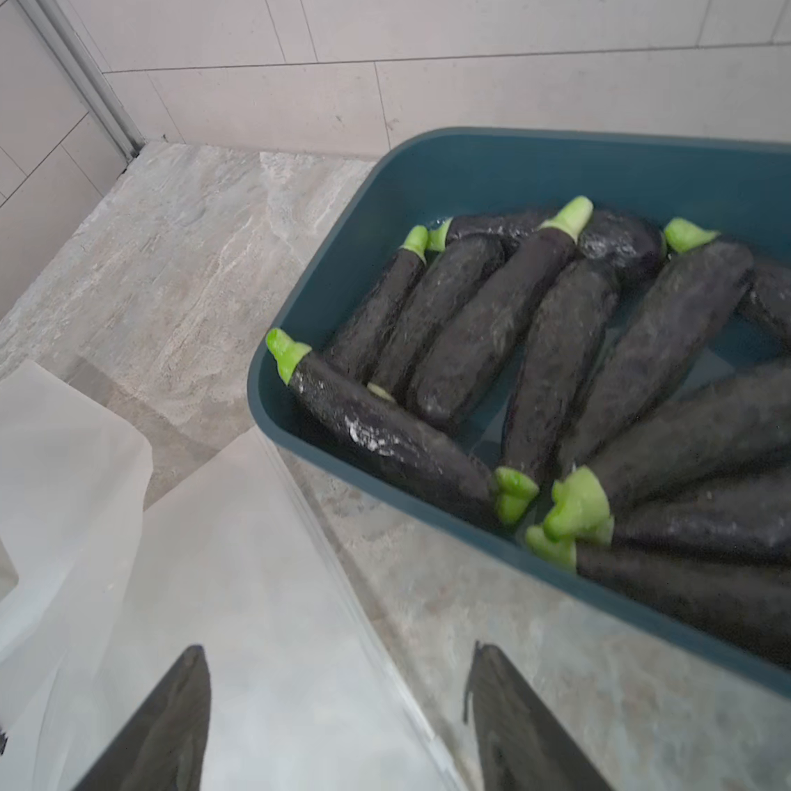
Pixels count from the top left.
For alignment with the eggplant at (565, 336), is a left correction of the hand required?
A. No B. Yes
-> A
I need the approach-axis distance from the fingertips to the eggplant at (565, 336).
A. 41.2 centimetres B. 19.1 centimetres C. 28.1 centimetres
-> B
